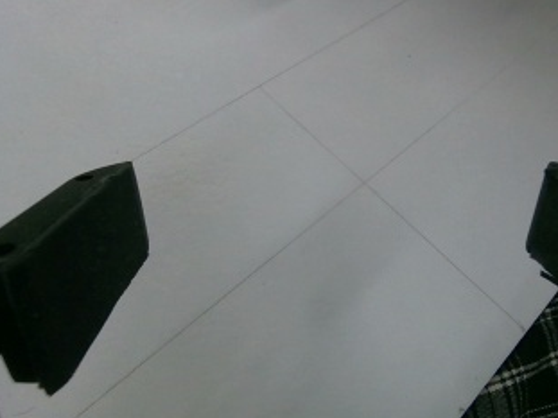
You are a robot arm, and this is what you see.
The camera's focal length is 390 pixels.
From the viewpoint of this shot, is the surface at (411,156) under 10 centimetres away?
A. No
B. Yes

A. No

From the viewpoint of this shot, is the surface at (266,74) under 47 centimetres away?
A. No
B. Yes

B. Yes

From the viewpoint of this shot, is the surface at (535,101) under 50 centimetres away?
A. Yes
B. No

A. Yes

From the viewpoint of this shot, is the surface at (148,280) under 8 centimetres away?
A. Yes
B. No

B. No

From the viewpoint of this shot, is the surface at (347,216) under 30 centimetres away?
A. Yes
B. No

A. Yes

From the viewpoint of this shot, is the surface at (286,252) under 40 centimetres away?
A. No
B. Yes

B. Yes

